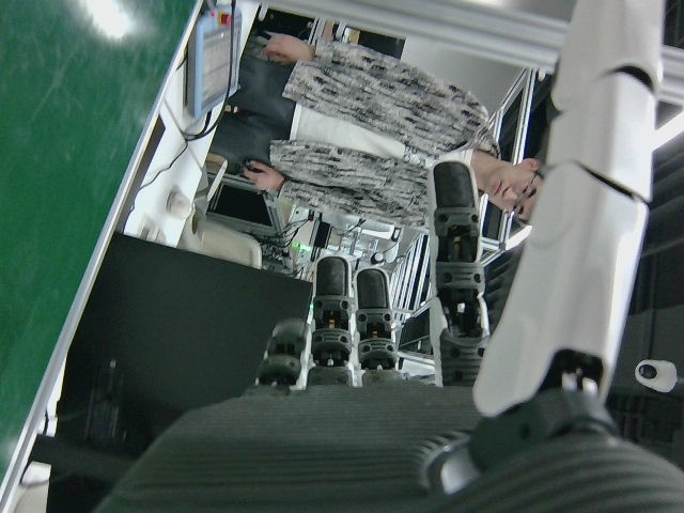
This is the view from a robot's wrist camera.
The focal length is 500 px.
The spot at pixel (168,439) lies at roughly 11 cm from the camera.
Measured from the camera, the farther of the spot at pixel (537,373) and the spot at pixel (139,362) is the spot at pixel (139,362).
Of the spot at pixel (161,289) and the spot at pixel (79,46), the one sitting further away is the spot at pixel (161,289).
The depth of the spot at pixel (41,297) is 27 cm.
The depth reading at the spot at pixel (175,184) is 111 cm.
